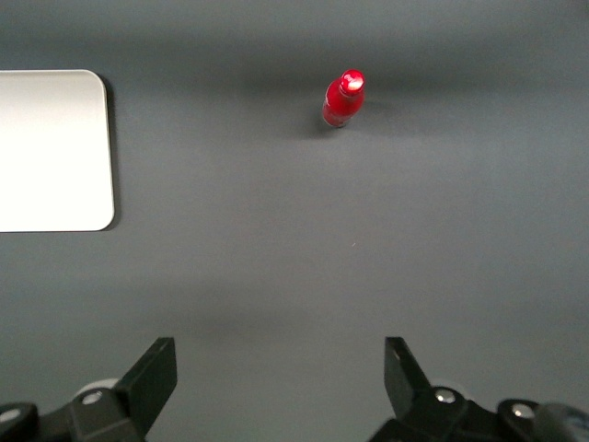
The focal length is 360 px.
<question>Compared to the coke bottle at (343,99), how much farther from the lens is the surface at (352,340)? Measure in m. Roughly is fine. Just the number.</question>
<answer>0.19</answer>
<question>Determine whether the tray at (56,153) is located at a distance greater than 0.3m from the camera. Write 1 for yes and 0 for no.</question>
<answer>1</answer>
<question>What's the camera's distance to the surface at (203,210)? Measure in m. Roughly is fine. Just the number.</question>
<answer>0.61</answer>
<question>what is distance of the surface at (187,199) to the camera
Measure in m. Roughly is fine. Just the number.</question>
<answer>0.60</answer>
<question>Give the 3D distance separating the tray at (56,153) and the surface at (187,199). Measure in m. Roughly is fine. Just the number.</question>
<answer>0.23</answer>
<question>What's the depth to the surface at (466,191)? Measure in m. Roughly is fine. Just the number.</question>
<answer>0.60</answer>
